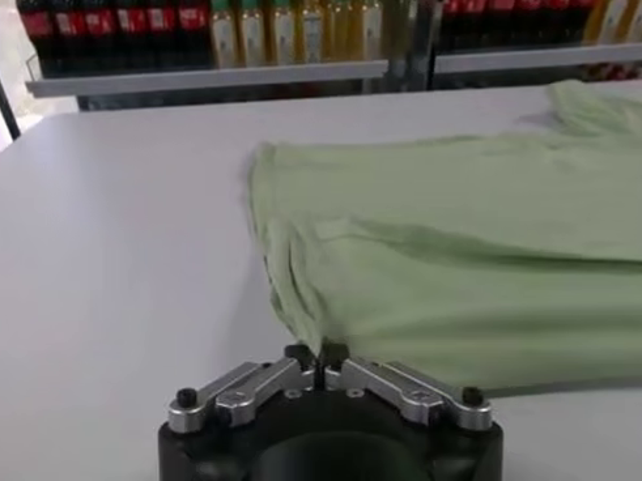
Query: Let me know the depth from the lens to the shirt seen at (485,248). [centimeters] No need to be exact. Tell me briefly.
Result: Looks like 30 cm.
